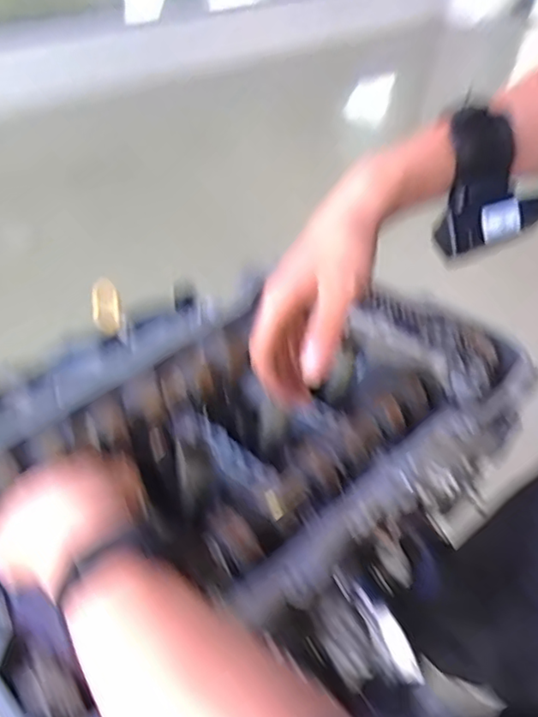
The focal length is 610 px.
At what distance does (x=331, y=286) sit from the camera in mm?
383

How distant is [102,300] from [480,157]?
41.2cm

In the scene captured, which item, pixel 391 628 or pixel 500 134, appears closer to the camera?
pixel 500 134

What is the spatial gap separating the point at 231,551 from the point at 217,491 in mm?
41

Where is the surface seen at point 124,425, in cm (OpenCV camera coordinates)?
(-11.1, 5.2, 45.6)

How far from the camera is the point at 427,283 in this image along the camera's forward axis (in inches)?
23.96

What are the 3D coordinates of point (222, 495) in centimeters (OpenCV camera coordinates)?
(-3.3, 9.5, 41.2)

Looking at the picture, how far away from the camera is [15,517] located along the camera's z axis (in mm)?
351

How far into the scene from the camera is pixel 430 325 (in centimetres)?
53.4

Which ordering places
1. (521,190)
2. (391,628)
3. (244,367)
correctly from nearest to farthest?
(521,190), (391,628), (244,367)

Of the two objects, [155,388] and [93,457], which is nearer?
[93,457]

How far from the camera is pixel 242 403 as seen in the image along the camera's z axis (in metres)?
0.553

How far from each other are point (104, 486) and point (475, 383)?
310 millimetres

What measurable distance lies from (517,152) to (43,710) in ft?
1.402

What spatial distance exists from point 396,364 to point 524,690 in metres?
0.266

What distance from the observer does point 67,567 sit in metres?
0.254

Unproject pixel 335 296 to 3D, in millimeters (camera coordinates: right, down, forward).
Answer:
(40, -37, 382)

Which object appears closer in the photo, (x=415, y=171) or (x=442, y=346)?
(x=415, y=171)

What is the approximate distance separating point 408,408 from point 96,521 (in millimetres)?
274

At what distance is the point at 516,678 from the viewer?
46.2cm

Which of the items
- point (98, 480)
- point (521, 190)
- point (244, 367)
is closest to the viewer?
point (98, 480)

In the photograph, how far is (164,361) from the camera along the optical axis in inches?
20.73

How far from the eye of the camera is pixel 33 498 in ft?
1.179
